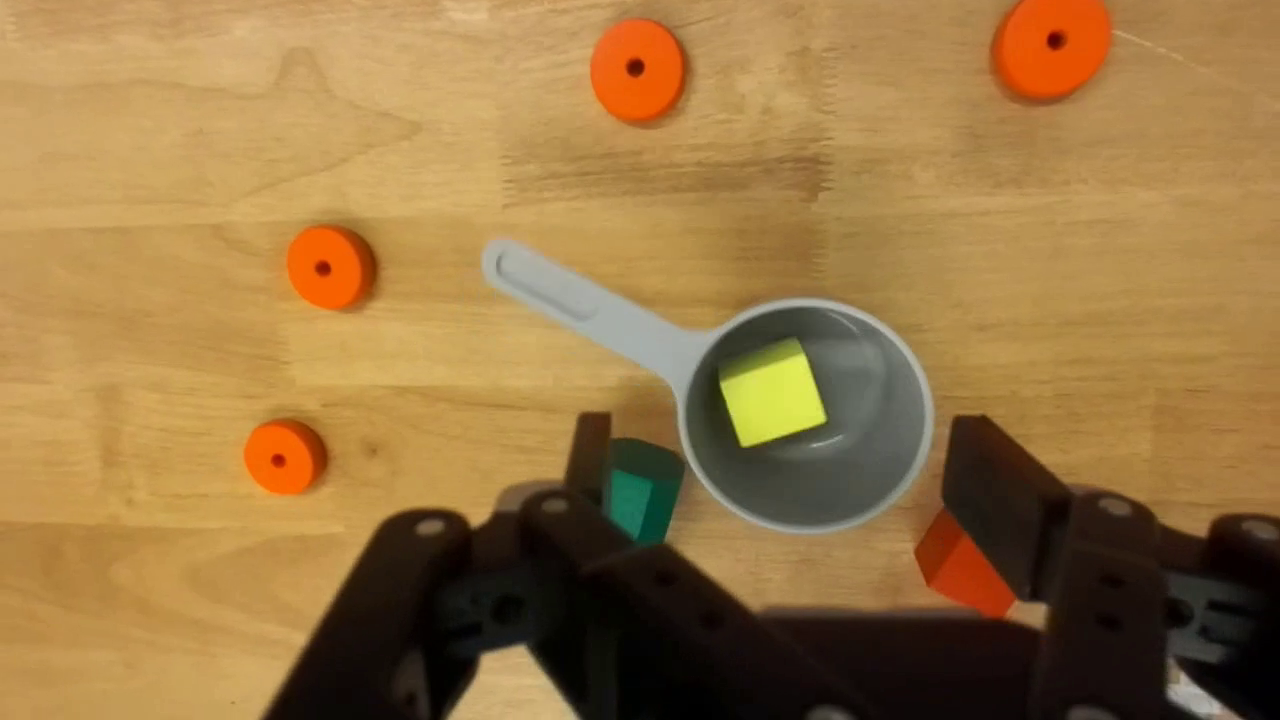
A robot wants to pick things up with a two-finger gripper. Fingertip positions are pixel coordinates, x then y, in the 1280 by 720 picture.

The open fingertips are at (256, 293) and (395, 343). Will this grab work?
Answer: No

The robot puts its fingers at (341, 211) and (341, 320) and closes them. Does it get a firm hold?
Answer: Yes

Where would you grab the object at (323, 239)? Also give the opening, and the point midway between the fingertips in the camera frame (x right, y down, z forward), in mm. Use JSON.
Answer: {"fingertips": [[316, 201], [355, 330]], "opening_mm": 58, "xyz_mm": [-136, -43, 325]}

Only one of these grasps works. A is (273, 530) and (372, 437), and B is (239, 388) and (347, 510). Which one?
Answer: B

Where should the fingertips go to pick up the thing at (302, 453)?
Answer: [[253, 403], [323, 503]]

